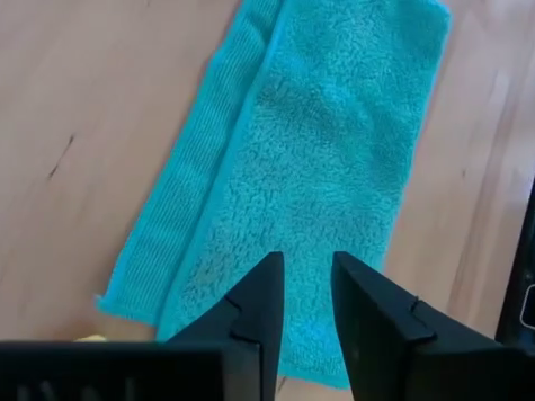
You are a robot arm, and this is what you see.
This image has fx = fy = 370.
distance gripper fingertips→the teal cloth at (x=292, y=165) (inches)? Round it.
The gap is 5 inches.

